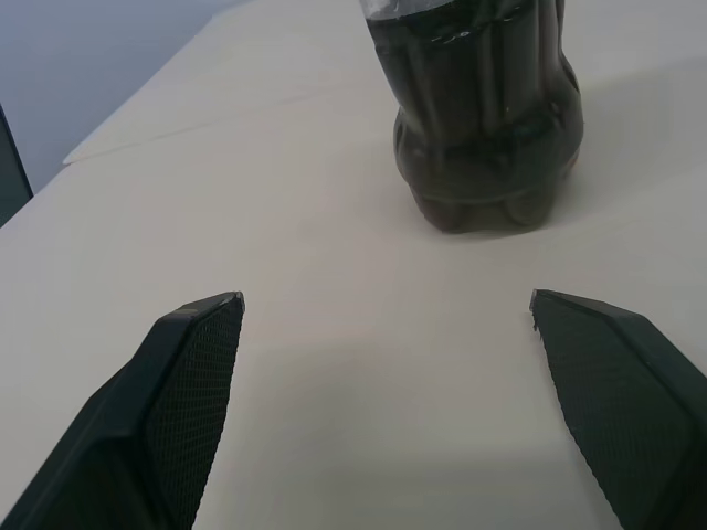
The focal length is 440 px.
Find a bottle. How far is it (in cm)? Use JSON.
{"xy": [489, 124], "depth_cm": 11.2}
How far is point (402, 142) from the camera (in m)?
0.130
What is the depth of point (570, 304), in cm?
8.7
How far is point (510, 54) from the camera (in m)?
0.101
